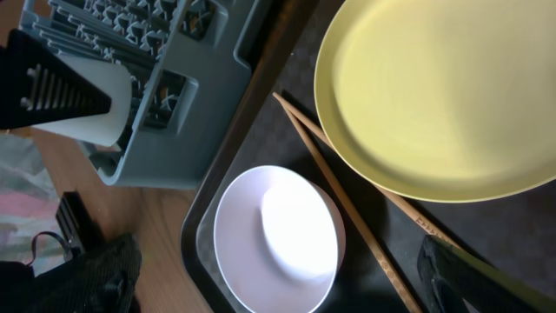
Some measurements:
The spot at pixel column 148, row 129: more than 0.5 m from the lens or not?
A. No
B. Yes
A
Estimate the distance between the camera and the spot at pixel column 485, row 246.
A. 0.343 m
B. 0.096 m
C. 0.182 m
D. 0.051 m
C
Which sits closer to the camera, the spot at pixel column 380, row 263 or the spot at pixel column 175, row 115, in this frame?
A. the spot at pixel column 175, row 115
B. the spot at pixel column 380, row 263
B
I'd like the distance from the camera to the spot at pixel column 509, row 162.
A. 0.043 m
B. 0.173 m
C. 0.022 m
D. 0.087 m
B
